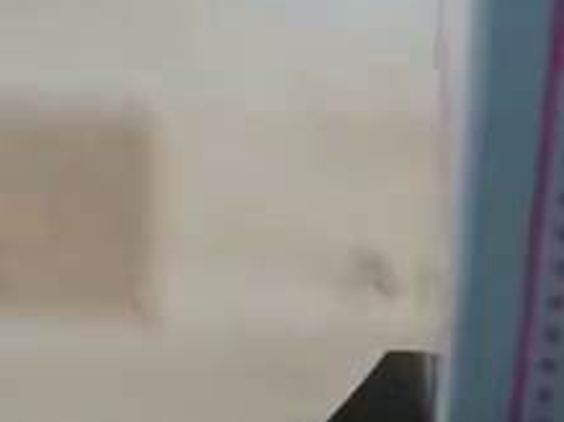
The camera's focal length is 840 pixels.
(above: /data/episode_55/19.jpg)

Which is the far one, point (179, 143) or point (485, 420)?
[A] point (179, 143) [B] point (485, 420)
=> [A] point (179, 143)
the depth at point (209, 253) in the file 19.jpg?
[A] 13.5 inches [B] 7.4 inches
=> [B] 7.4 inches
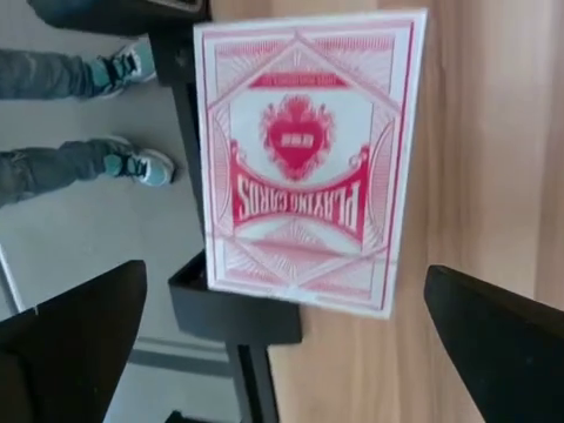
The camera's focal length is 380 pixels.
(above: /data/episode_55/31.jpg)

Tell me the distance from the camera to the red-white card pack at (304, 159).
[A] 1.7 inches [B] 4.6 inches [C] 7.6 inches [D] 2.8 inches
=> [B] 4.6 inches
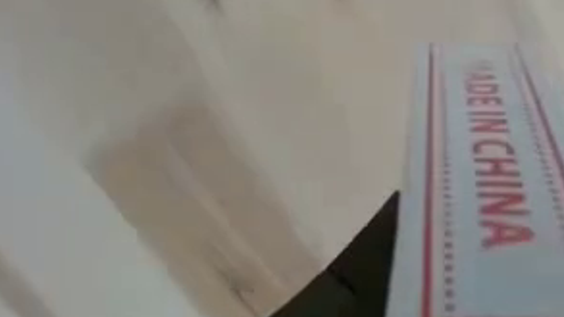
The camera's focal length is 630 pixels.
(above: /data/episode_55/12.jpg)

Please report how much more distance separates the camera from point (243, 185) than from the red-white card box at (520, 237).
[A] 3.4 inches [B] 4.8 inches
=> [B] 4.8 inches
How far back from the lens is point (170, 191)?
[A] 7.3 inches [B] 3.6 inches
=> [A] 7.3 inches
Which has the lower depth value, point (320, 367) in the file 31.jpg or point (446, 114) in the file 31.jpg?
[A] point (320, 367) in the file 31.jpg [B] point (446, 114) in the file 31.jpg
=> [B] point (446, 114) in the file 31.jpg
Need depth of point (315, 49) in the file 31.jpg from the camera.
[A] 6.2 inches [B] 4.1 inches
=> [B] 4.1 inches
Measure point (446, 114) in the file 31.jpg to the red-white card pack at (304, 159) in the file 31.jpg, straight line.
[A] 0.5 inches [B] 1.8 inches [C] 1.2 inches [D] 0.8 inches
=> [B] 1.8 inches
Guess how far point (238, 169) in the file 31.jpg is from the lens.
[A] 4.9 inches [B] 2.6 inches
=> [A] 4.9 inches
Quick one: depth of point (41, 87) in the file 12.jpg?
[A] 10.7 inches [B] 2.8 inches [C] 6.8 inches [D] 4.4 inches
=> [C] 6.8 inches
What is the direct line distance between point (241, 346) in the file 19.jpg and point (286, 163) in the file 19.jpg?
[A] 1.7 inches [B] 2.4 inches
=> [A] 1.7 inches
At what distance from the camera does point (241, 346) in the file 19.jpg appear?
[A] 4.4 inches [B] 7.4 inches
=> [B] 7.4 inches
